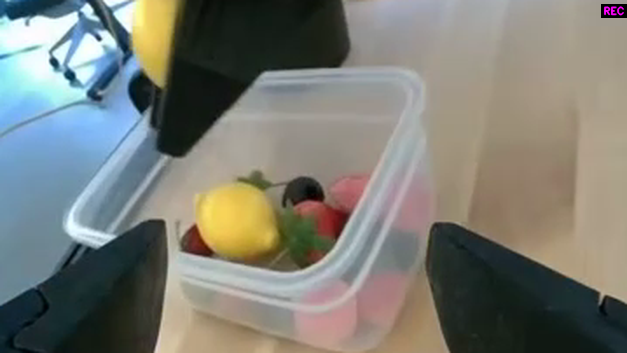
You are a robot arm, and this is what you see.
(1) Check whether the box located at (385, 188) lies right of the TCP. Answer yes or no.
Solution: yes
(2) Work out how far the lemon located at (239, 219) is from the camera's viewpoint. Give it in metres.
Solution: 0.278
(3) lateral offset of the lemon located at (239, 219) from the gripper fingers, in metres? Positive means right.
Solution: -0.016
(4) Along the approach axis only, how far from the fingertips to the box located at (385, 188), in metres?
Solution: 0.117
